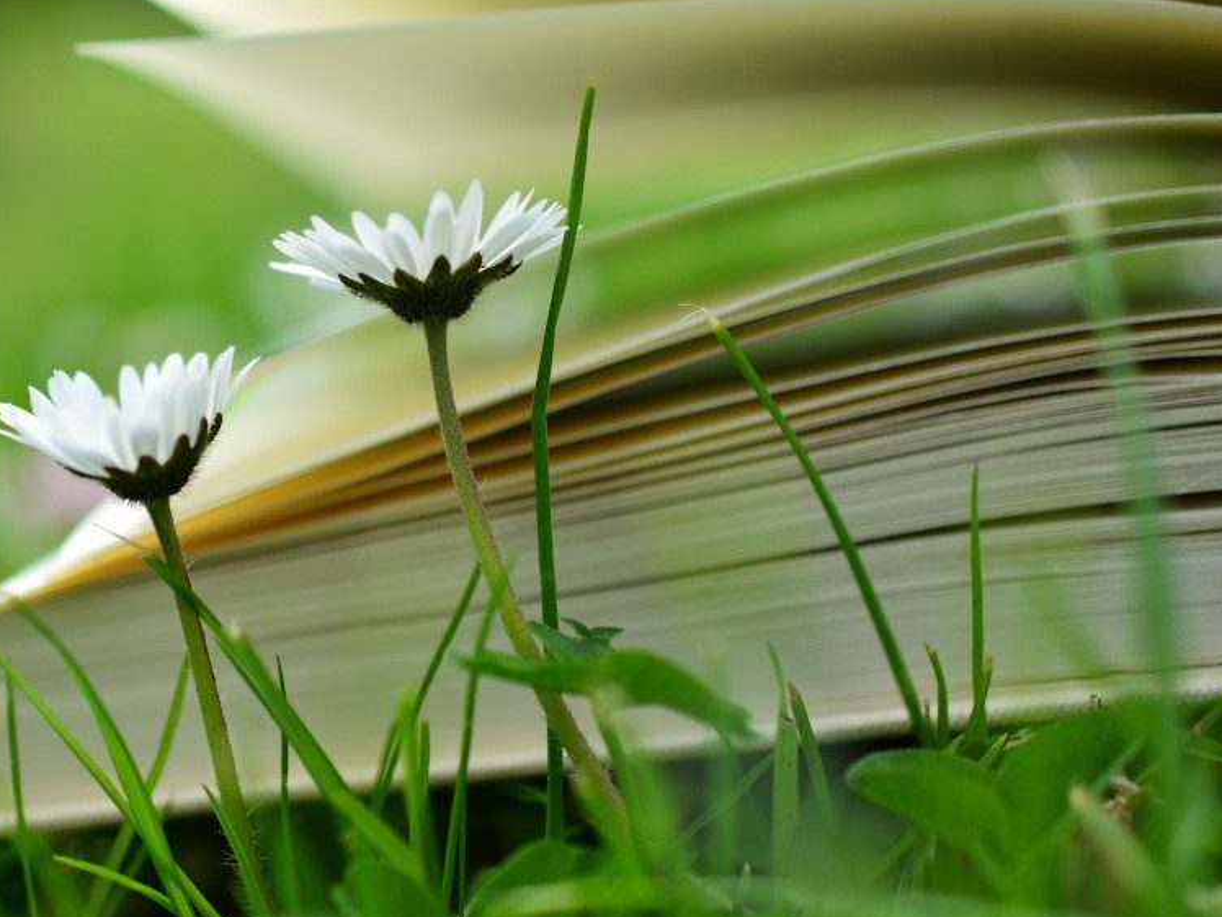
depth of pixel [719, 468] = 0.178 m
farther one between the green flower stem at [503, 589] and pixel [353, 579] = pixel [353, 579]
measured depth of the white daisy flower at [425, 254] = 0.151 m
